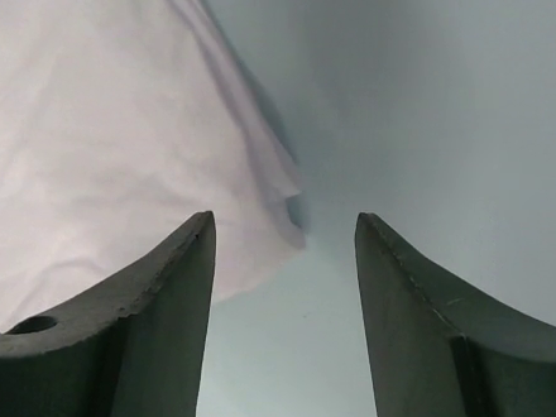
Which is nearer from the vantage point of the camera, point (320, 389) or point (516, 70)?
point (516, 70)

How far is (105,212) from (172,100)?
0.061 metres

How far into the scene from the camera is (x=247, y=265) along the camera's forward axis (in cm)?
20.1

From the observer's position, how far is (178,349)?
0.102 meters

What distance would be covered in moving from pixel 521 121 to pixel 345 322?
9.8cm

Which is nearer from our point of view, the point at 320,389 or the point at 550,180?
the point at 550,180

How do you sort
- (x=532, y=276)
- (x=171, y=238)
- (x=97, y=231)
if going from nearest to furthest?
(x=171, y=238)
(x=532, y=276)
(x=97, y=231)

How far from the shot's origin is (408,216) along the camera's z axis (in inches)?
6.86

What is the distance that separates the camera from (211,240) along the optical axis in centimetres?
14.1

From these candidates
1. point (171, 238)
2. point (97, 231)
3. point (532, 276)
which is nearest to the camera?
point (171, 238)

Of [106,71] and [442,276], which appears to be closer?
[442,276]

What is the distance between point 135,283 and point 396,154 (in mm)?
106

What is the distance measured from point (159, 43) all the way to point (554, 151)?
138 mm

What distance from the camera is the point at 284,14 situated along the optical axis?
0.536ft

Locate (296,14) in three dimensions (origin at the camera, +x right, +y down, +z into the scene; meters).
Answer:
(0.006, -0.063, 0.162)

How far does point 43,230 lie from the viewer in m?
0.228

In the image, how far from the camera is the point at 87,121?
7.88 inches

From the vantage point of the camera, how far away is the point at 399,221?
0.577 ft

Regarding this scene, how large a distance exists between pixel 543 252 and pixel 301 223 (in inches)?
3.33

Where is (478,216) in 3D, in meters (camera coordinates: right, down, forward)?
(0.068, 0.003, 0.167)

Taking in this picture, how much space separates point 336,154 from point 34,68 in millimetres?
126

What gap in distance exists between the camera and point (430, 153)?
0.165 meters

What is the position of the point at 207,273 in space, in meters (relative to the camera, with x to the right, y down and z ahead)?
(-0.019, 0.018, 0.133)
